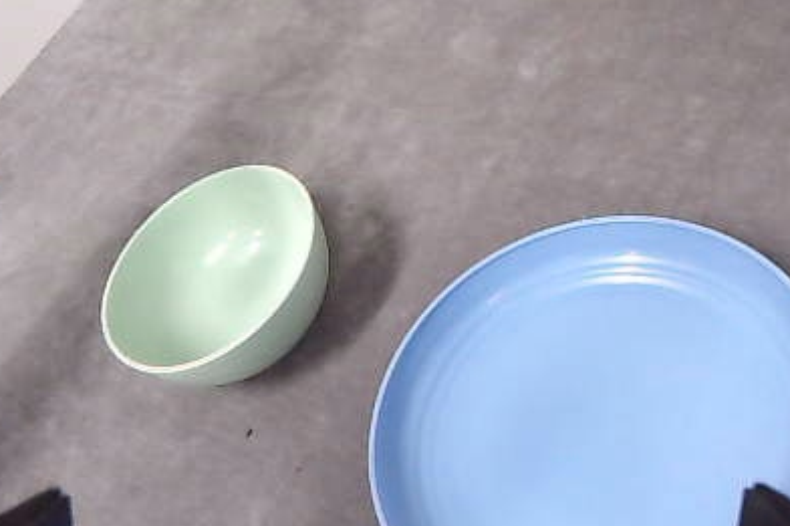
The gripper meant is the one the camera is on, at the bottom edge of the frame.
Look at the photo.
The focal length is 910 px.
What side-to-side motion aligns the claw with the plate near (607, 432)? Use cm. No need to be exact.
9 cm to the right.
Tell me whether the jaws would still fall short of the plate once pushed 58 cm along their axis.
no
